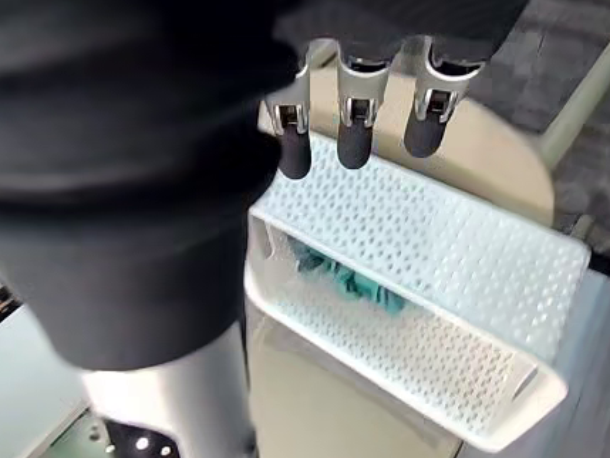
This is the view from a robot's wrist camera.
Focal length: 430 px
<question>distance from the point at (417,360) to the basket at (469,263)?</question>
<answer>9.5 inches</answer>
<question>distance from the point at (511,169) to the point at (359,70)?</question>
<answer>11.2 inches</answer>
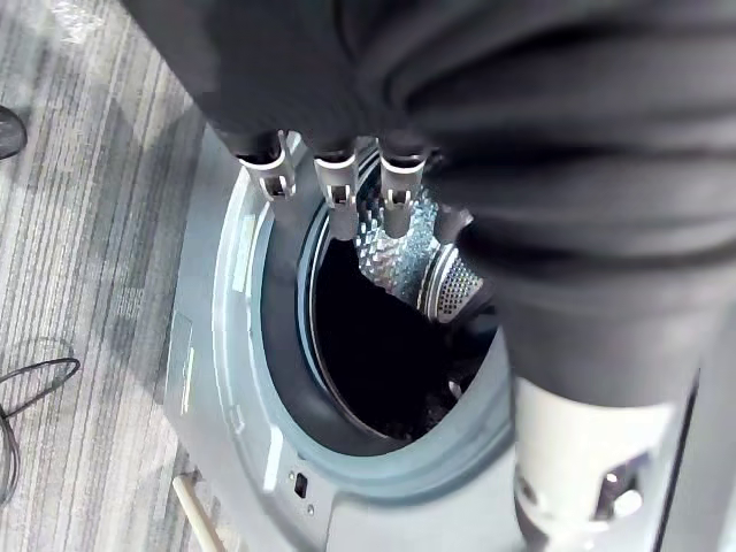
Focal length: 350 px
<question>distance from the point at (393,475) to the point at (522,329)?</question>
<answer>7.7 inches</answer>
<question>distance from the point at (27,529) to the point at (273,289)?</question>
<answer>21.6 inches</answer>
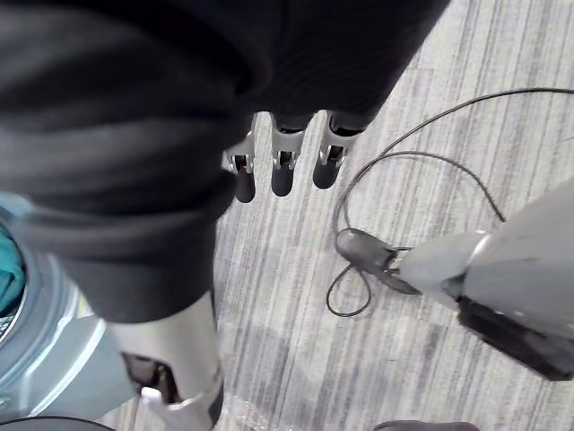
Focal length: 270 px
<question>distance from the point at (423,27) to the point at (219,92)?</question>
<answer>2.0 inches</answer>
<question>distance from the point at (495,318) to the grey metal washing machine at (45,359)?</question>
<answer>24.2 inches</answer>
